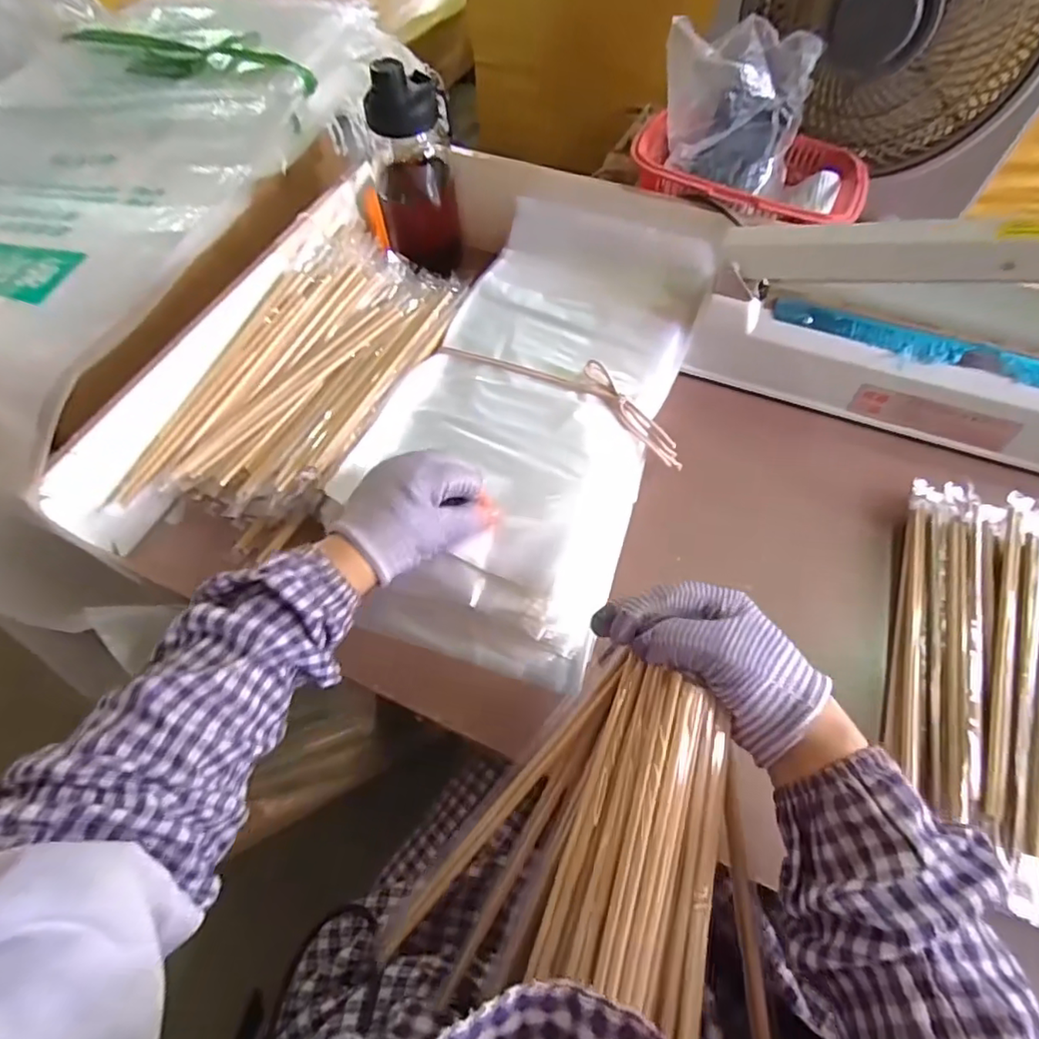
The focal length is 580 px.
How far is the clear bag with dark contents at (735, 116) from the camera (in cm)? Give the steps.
Endpoints: (756, 15), (756, 196)
Real span ~ 17.5 cm
Apparent span = 196 - 15 = 181 px
Distance = focal length * real span / apparent span = 580 * 17.5 / 181 = 56.1 cm
